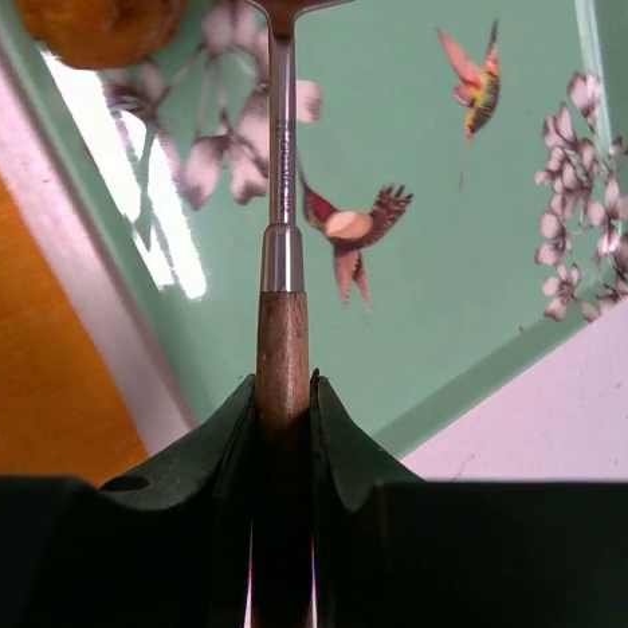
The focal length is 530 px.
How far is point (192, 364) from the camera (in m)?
0.222
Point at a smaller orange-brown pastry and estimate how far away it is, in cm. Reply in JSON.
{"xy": [95, 34], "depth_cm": 16.9}
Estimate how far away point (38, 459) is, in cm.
19.8
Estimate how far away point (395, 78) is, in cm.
24.0
